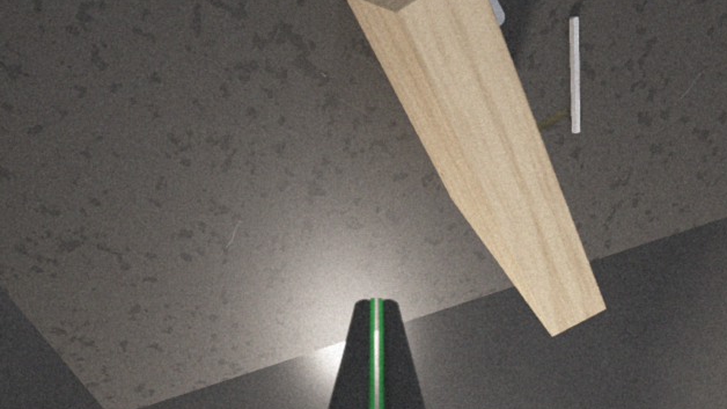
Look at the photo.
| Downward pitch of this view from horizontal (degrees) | 64 |
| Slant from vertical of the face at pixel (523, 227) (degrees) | 90 |
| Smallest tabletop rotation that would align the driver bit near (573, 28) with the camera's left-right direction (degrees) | 76 |
